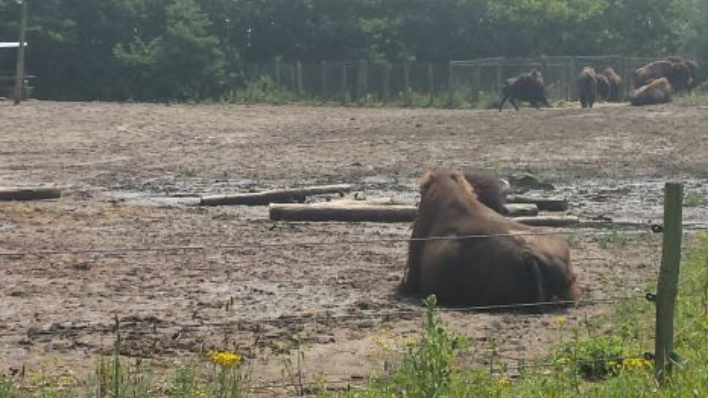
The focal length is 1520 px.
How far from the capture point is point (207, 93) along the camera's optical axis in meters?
54.2

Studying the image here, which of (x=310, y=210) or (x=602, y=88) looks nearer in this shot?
(x=310, y=210)

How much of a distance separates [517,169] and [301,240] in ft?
28.2

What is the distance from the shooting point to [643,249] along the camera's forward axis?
13.4m

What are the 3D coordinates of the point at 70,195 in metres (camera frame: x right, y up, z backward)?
(-3.47, 0.05, -18.52)

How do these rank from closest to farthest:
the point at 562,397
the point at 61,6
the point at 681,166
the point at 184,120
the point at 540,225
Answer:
the point at 562,397
the point at 540,225
the point at 681,166
the point at 184,120
the point at 61,6

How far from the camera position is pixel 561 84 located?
174 feet

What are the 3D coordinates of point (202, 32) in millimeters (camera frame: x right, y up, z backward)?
(-5706, 6276, -57286)

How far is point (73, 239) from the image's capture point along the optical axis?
1422 centimetres

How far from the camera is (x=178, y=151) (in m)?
26.2

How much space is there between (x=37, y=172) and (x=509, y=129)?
465 inches

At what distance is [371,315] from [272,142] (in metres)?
18.3

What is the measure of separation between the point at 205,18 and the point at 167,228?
4487 centimetres

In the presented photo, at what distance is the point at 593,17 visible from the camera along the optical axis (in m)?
64.9

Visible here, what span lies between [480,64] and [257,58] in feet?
35.6

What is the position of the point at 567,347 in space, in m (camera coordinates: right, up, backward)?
(1.15, -0.80, -8.19)

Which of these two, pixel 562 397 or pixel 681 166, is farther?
pixel 681 166

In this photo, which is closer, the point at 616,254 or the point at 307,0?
the point at 616,254

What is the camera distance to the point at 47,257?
12.7m

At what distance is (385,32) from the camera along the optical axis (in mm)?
61439

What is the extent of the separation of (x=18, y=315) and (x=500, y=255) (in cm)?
324

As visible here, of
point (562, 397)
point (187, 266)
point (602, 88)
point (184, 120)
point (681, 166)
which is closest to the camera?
point (562, 397)

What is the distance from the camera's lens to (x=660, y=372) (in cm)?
703
